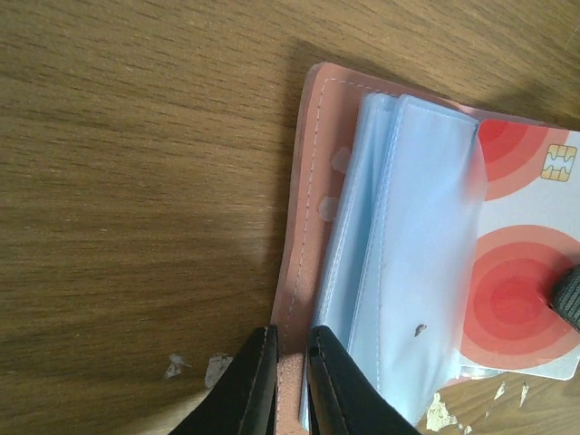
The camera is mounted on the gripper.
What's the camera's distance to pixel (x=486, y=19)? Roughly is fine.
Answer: Maybe 4 inches.
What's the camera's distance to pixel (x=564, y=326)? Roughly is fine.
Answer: Maybe 5 inches.
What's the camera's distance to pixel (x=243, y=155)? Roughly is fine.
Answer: Maybe 3 inches.
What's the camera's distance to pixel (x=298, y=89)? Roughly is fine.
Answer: Maybe 3 inches.
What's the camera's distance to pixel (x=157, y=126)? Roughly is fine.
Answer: Maybe 3 inches.
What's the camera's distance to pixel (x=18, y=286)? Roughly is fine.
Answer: Maybe 3 inches.
